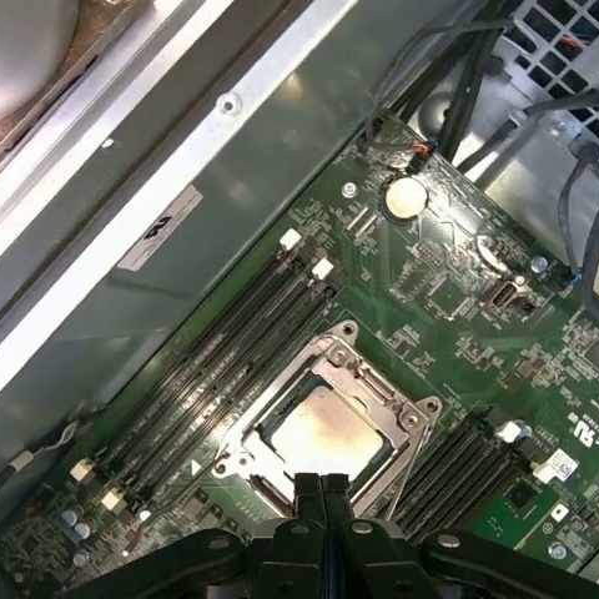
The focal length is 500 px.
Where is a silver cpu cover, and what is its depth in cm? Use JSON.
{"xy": [331, 414], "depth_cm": 23.7}
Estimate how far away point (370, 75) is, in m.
0.196
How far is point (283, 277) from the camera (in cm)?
24.4
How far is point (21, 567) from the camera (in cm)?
24.6
